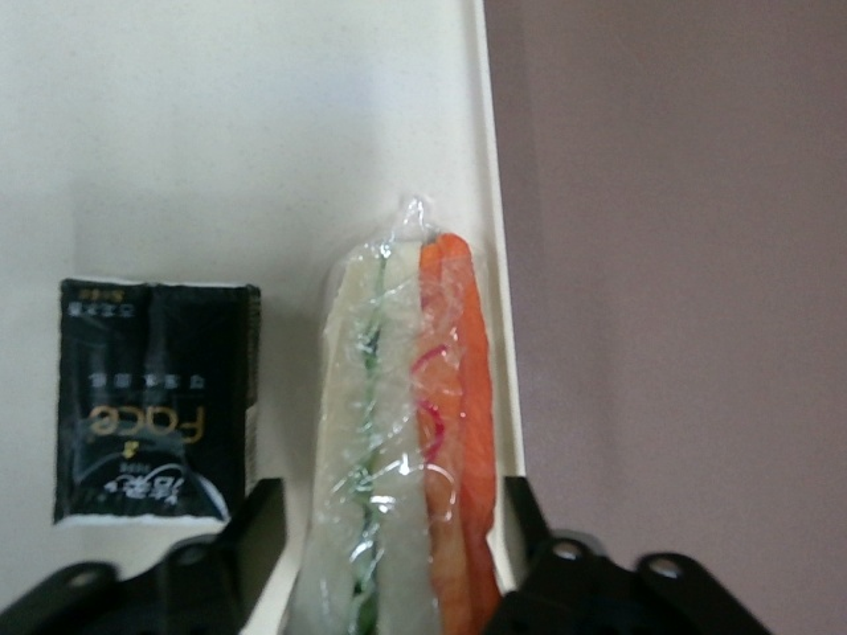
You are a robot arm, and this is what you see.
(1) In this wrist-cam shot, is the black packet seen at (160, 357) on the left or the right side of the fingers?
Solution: Left.
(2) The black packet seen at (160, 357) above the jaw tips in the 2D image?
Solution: Yes.
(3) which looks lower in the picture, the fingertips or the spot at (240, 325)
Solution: The fingertips.
